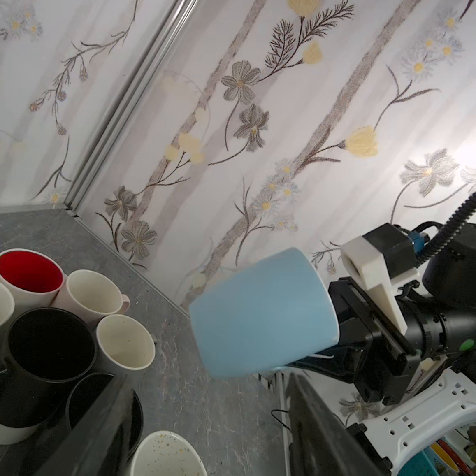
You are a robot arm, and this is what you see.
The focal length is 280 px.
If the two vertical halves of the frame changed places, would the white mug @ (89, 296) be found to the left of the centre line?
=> No
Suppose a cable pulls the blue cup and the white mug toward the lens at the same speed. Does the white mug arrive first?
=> No
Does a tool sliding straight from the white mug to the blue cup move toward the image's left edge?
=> No
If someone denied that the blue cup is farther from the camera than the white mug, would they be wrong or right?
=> Right
